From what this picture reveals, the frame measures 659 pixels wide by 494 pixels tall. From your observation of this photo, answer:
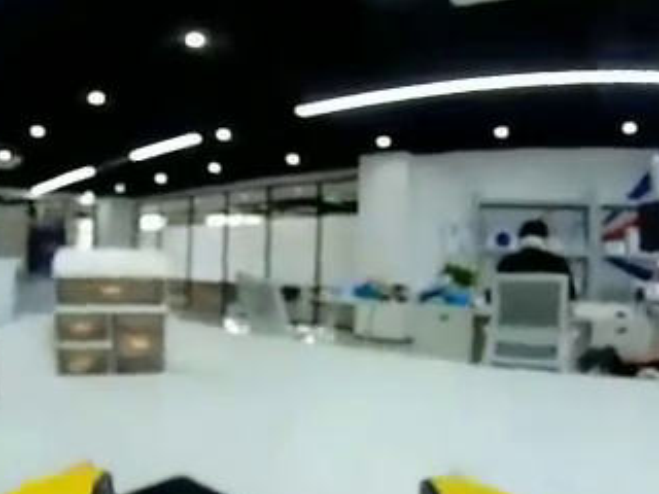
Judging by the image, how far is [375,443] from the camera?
547mm

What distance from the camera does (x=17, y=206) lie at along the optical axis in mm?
5822

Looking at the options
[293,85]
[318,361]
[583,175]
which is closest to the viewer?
[318,361]

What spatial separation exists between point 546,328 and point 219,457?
2.102 metres

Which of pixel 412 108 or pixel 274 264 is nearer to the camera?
pixel 412 108

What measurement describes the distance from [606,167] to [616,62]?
1735 millimetres

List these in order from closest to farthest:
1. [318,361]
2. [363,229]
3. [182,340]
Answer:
[318,361]
[182,340]
[363,229]

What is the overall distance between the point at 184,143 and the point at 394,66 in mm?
2928

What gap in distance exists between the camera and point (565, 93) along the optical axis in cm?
389.3

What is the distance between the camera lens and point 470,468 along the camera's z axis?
0.466 meters

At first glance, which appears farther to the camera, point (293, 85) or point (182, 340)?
point (293, 85)

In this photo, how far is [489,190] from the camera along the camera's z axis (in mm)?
5117

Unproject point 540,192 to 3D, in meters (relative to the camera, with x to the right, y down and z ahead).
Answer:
(2.541, -0.677, 4.781)

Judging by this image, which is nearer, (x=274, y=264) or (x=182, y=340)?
(x=182, y=340)

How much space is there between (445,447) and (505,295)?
73.60 inches

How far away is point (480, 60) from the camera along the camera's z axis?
133.94 inches

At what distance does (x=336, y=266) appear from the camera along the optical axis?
19.651 feet

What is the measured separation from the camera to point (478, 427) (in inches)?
23.93

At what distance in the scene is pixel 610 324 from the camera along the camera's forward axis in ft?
7.038

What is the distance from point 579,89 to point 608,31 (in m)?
1.256

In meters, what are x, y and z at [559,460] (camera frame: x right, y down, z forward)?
(0.311, 0.268, 0.465)

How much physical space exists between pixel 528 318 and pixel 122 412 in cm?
212.9

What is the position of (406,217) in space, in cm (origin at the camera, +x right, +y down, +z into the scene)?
(99.6, -38.8, 556.3)
